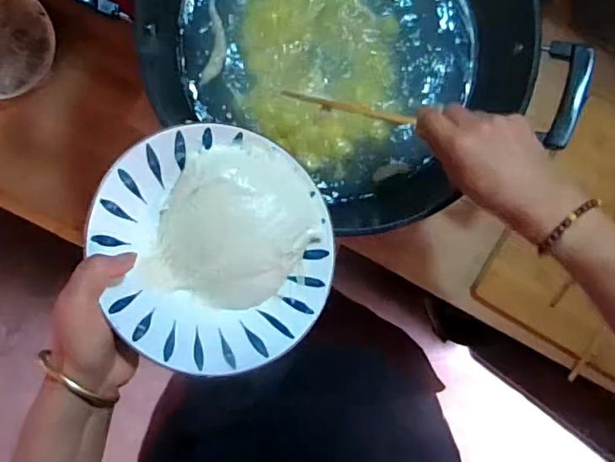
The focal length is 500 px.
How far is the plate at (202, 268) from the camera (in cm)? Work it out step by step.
Endpoints: (210, 123), (210, 376)
Actual size: about 20.8 cm
Apparent size = 376 - 123 = 253 px
Depth = focal length * actual size / apparent size = 500 * 20.8 / 253 = 41.1 cm
